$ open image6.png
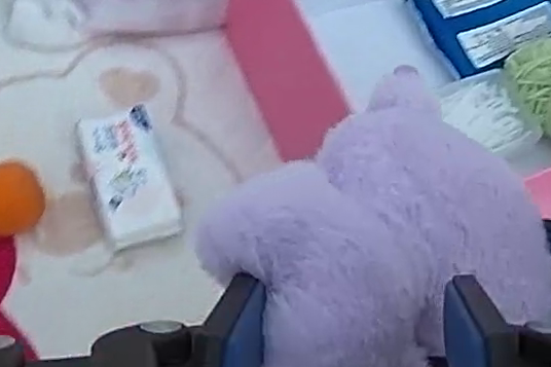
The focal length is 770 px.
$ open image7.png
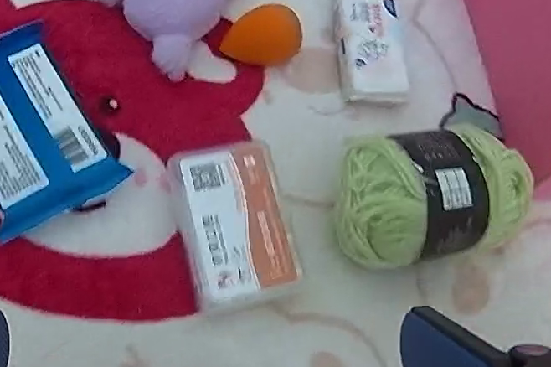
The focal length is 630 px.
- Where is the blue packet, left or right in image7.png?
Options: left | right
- left
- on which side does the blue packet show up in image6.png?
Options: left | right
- right
